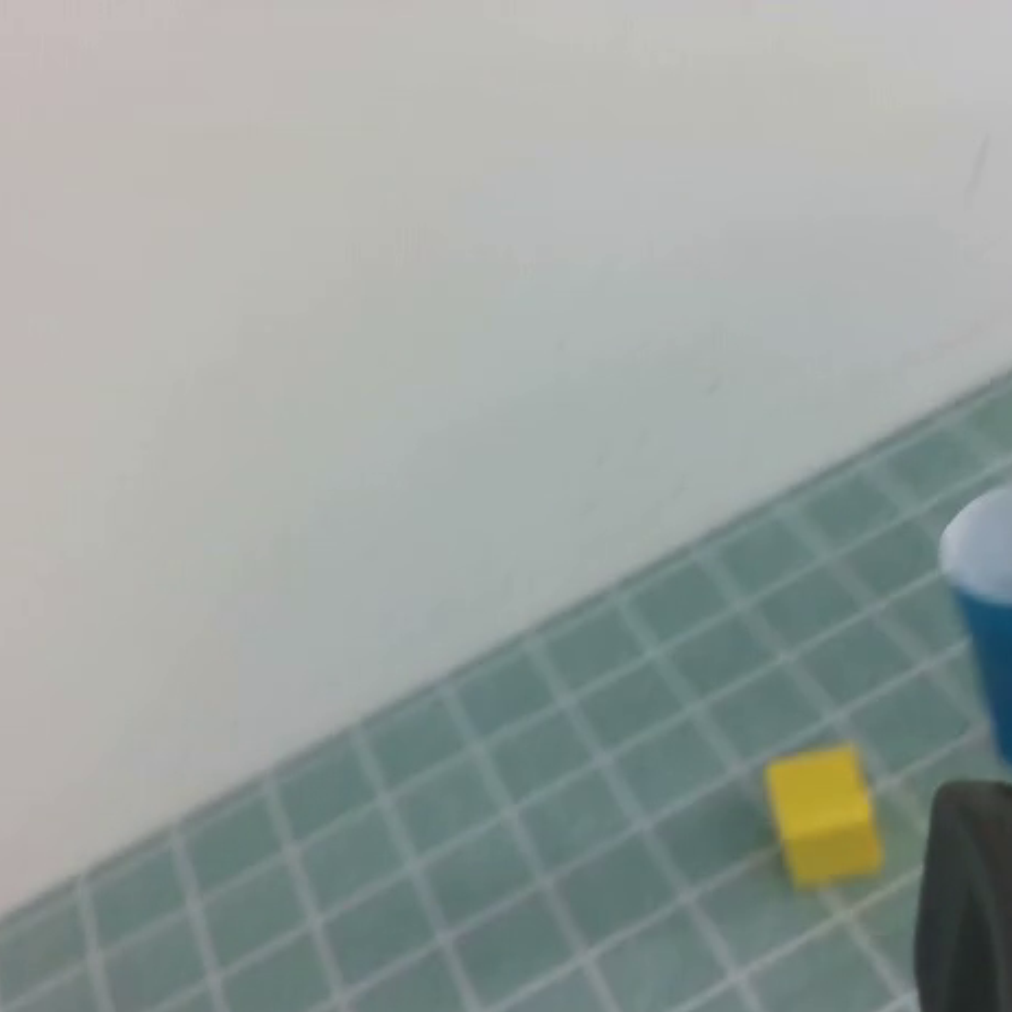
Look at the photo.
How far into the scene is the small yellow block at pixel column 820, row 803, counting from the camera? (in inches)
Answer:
about 20.7 inches
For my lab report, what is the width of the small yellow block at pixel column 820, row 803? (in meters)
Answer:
about 0.037 meters
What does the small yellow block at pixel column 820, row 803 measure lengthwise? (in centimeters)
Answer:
about 5.2 centimeters
